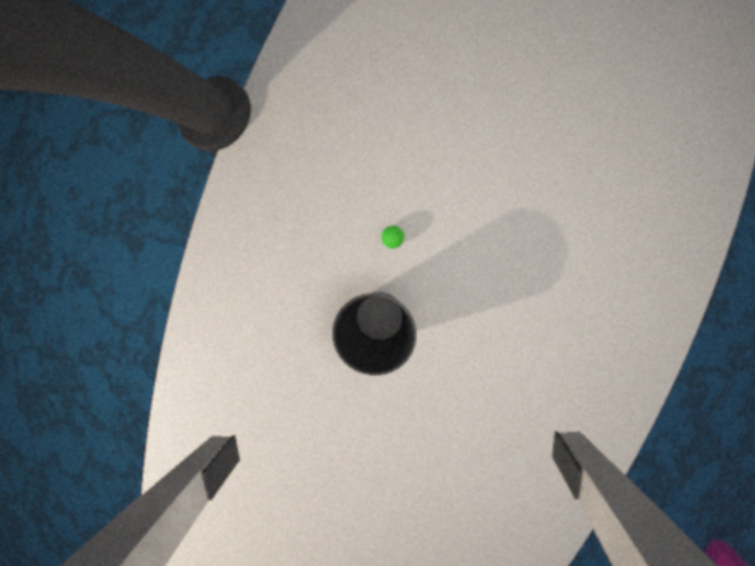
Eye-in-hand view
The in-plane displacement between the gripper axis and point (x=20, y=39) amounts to 155 mm to the left and 155 mm up.
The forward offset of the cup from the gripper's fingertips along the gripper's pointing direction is 382 mm.
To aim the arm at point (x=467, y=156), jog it 61 mm to the right and 145 mm up.
